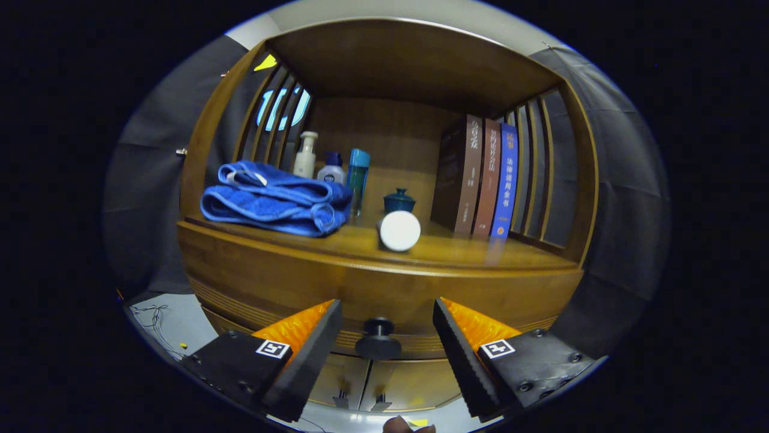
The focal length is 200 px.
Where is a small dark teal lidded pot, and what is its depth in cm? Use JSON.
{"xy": [399, 201], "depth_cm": 38.2}
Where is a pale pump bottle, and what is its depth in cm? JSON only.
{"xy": [305, 155], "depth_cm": 34.6}
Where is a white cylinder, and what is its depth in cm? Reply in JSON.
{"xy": [399, 230], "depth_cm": 17.6}
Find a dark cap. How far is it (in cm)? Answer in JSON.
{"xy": [333, 158], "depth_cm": 37.1}
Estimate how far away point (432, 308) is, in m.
0.144
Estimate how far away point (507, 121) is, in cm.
37.1
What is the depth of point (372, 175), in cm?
48.4
